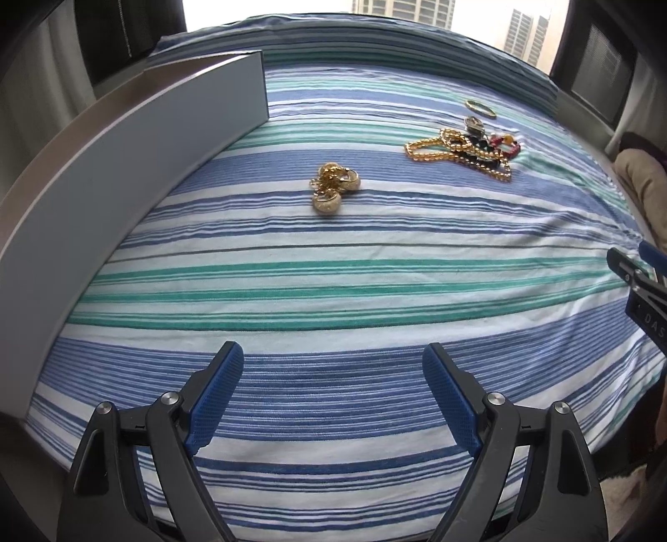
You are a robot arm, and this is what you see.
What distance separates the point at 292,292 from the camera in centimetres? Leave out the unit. 16
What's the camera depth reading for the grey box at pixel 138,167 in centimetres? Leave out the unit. 16
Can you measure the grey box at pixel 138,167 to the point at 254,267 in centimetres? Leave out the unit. 14
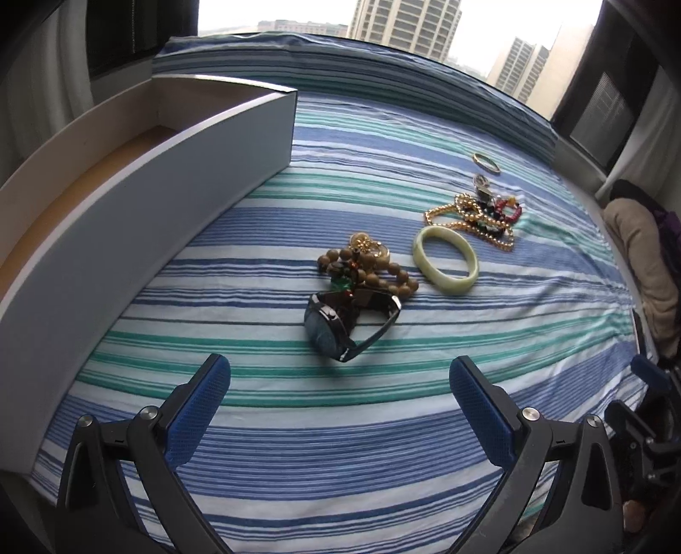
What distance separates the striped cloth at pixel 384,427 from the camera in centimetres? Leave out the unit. 16
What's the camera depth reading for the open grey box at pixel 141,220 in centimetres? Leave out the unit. 15
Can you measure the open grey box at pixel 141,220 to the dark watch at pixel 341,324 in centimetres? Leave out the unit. 16
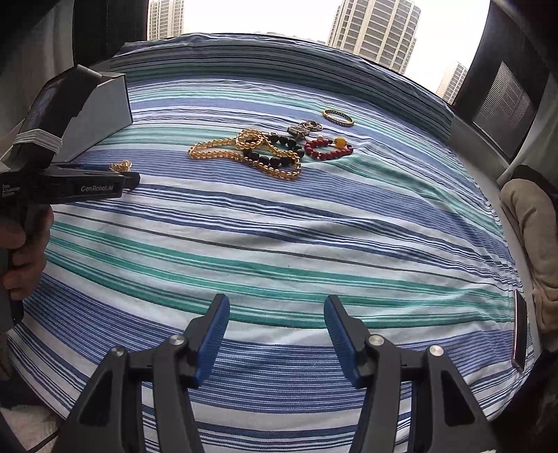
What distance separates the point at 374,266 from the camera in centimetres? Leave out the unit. 19
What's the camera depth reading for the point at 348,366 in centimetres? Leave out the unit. 7
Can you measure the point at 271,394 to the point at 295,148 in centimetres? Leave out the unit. 27
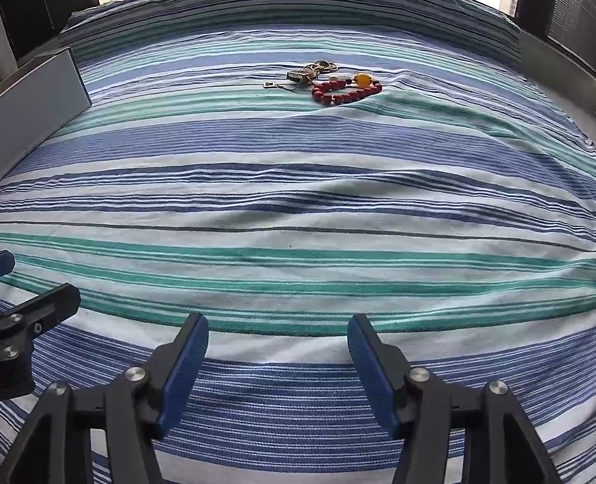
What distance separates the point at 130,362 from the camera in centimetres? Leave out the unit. 12
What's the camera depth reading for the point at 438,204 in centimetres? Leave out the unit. 17
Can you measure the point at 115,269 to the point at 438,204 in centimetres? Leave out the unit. 21
